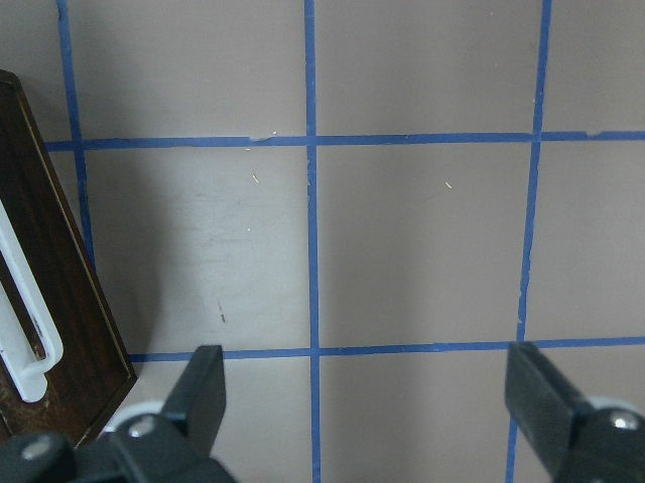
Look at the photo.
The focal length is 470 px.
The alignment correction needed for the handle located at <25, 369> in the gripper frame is 24.3 centimetres to the left and 9.6 centimetres down.
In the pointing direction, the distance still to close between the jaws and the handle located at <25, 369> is 17.0 centimetres.
